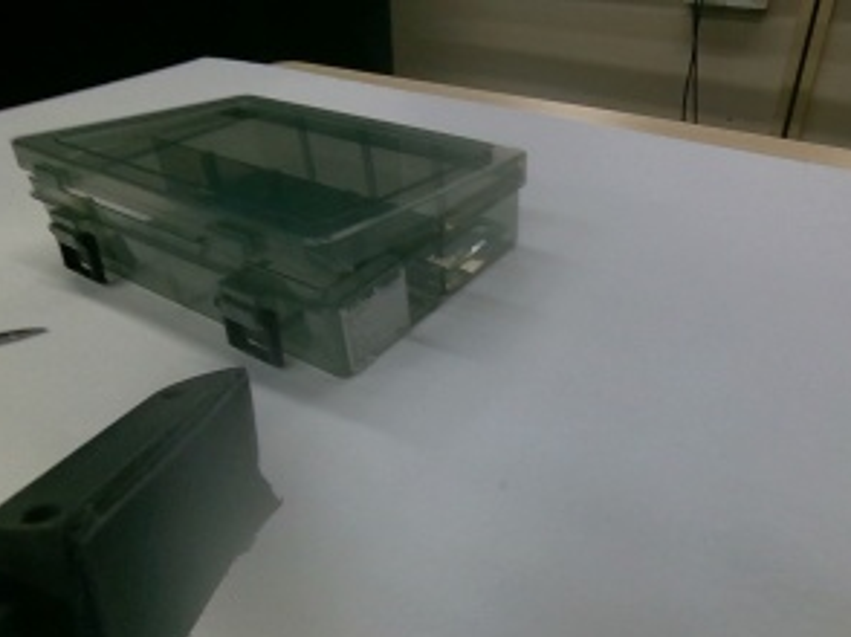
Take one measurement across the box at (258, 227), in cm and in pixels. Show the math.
Real size ≈ 20.2 cm
Edge pixels: (34, 183), (480, 272)
Apparent size = sqrt((480 - 34)^2 + (272 - 183)^2) = 455 px
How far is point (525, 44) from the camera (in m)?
1.548
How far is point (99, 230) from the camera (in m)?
0.271
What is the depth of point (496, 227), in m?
0.291
